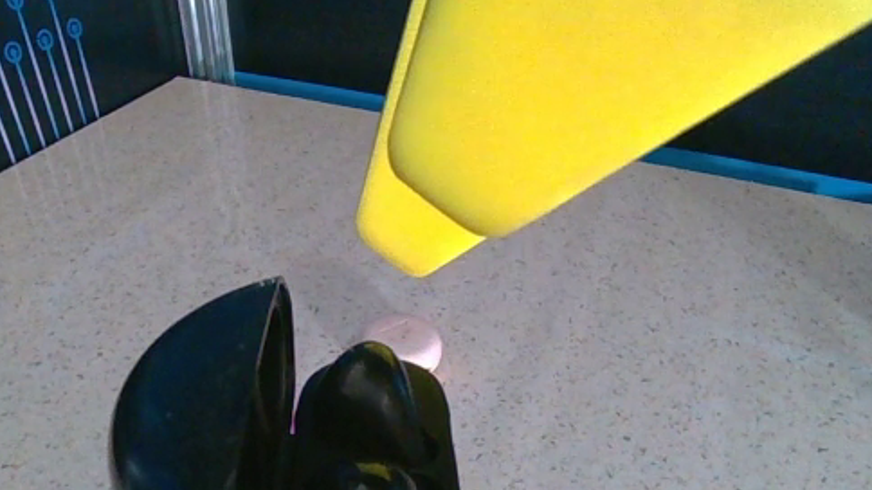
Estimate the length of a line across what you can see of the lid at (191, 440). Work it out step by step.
Physical size: about 1.8 cm
Opposite edges: (113, 430), (281, 453)
Size in pixels = sqrt((281 - 113)^2 + (453 - 430)^2) = 170 px
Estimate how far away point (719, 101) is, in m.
0.055
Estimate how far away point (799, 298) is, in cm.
46.4
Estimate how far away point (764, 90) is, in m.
0.597
